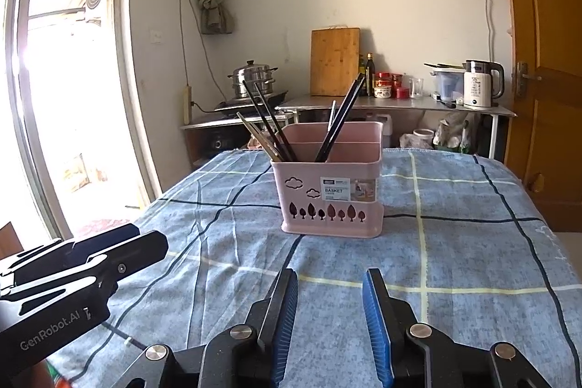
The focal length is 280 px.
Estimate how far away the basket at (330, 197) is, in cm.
38.1
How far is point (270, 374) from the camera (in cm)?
6.6
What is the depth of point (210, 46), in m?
1.624
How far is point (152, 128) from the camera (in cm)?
132.6
